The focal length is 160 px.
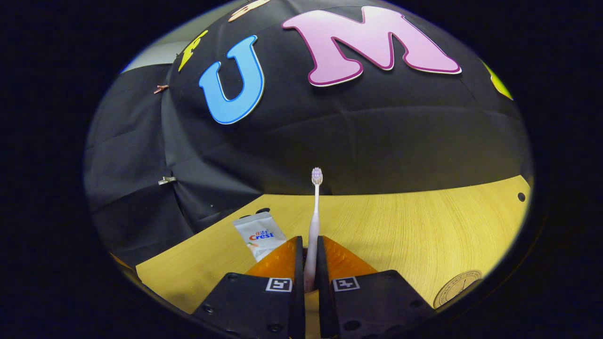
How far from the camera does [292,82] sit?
0.962 ft

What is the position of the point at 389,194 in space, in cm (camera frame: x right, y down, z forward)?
(24.0, 6.5, 36.9)

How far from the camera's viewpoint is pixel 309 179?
46.3 cm

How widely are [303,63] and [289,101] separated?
11.7cm

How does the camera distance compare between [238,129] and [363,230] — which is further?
[238,129]

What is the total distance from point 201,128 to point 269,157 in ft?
1.207

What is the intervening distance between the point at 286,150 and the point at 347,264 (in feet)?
1.245

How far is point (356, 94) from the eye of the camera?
25.8 centimetres

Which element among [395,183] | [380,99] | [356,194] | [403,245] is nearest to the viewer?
[403,245]

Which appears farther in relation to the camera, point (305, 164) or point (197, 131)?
point (197, 131)

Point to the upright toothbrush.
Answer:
(314, 212)

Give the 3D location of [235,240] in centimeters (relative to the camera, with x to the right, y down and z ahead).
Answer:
(-17.4, 19.6, 33.3)

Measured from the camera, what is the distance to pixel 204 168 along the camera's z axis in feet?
2.027

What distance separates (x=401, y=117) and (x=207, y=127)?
2.114ft

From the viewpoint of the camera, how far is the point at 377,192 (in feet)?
1.267

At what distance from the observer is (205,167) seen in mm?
617

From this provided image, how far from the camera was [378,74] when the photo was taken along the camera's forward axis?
0.210 metres

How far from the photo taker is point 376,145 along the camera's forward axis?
309 millimetres
